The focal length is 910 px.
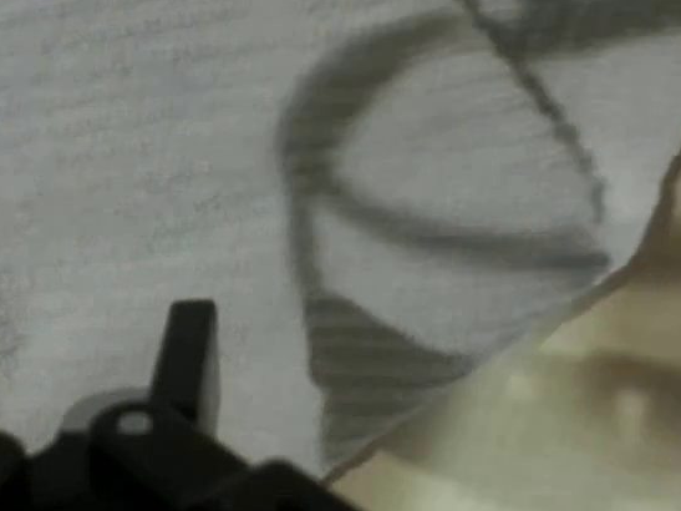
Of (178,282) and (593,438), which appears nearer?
(178,282)

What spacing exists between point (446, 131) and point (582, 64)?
0.107ft

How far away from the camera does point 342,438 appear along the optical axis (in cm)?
22.5

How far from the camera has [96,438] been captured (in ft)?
0.366

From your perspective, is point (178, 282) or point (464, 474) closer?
point (178, 282)

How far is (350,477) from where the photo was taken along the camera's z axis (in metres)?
0.234

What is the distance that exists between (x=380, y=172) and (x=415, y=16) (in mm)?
34

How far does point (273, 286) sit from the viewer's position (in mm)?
210

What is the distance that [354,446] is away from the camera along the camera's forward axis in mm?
227

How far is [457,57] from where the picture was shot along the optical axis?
19.9 cm

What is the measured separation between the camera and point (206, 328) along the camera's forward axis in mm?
144

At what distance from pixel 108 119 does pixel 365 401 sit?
0.296 ft

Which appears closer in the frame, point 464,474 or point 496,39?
point 496,39

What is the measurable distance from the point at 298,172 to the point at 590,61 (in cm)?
6.8

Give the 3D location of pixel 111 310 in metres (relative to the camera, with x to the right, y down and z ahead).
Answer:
(-0.053, 0.013, 0.209)

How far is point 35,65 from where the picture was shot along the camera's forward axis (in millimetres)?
189

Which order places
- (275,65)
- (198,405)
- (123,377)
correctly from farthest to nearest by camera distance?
(123,377), (275,65), (198,405)

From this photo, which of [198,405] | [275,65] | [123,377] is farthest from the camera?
[123,377]

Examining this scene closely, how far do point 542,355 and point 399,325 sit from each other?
36 mm

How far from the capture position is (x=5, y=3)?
18.4 cm

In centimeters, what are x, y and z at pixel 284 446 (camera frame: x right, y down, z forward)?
(-1.4, 4.7, 22.5)

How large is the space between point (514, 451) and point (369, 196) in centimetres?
7.8

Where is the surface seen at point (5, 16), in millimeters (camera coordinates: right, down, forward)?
(-69, -49, 185)
